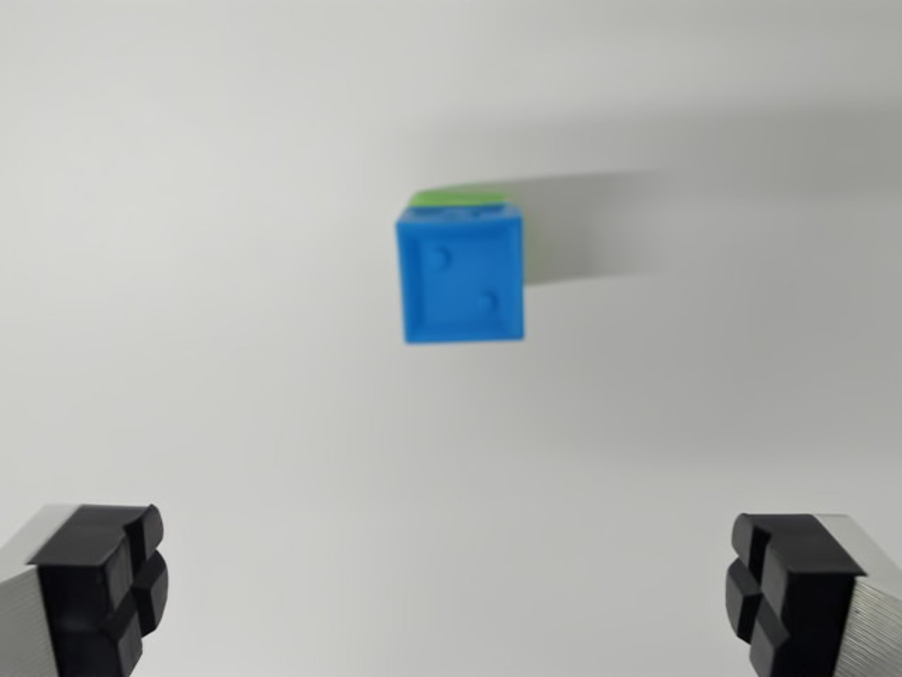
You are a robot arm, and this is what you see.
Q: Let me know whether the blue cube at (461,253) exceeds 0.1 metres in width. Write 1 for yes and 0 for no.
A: 0
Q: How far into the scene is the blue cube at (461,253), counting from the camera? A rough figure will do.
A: approximately 30 centimetres
